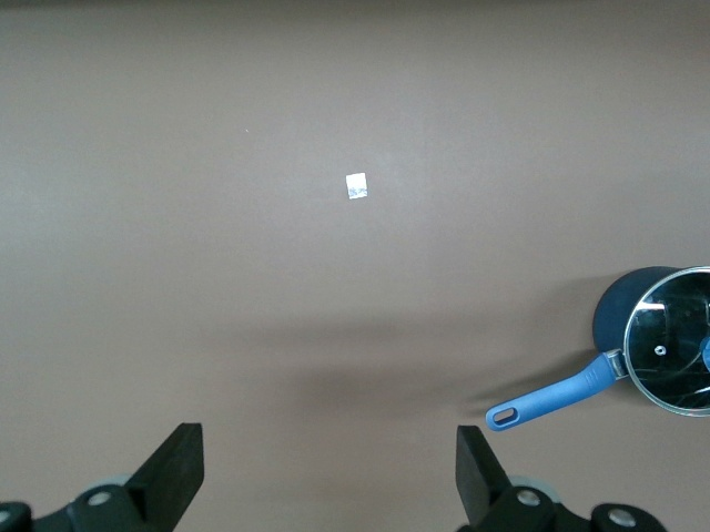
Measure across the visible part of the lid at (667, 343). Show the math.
Real size ~ 15.0 cm
Opposite edges: (667, 277), (667, 408)
Apparent size = 408 - 277 = 131 px
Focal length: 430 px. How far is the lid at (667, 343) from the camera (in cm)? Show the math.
Depth = focal length * real size / apparent size = 430 * 15.0 / 131 = 49.2 cm
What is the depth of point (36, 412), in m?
0.600
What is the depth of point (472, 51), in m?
0.543
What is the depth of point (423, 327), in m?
0.572
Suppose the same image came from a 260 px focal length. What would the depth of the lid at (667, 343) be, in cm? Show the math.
Depth = focal length * real size / apparent size = 260 * 15.0 / 131 = 29.8 cm
